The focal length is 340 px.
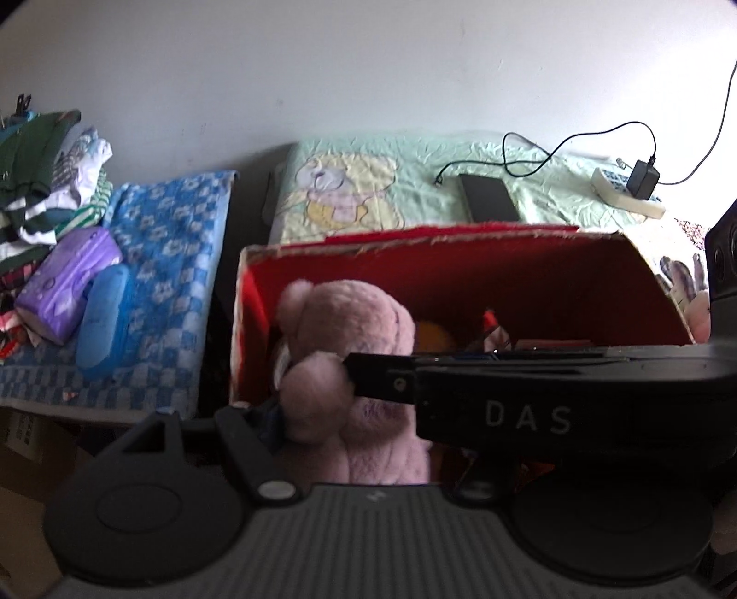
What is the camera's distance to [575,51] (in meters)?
0.424

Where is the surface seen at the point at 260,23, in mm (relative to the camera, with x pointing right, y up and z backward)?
(-185, 436, -369)

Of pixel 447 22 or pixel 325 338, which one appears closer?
pixel 325 338

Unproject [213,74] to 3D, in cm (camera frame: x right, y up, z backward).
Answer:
(-27.4, 38.3, -42.1)

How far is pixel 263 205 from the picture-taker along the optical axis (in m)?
0.650

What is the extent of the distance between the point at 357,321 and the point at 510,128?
60.4 centimetres

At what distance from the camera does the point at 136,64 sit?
1.168ft

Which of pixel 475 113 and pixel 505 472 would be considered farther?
pixel 475 113

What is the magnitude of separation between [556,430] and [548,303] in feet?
0.824

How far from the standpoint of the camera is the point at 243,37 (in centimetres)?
38.1

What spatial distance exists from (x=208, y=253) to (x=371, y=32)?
415 millimetres

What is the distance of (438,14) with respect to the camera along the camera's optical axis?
389 mm

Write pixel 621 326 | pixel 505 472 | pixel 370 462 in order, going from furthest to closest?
1. pixel 621 326
2. pixel 370 462
3. pixel 505 472

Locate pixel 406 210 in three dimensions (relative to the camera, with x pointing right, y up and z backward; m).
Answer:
(0.033, 0.123, -0.426)

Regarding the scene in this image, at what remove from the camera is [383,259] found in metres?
0.208

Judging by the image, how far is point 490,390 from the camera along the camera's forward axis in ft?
0.242

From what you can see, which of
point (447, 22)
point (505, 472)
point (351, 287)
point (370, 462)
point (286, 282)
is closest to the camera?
point (505, 472)

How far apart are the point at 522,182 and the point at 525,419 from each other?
535 mm

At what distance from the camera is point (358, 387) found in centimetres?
13.5

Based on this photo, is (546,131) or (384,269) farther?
(546,131)

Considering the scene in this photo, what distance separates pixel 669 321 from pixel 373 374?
8.91 inches

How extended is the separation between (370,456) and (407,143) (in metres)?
0.542

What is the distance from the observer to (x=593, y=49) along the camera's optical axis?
41.4 centimetres
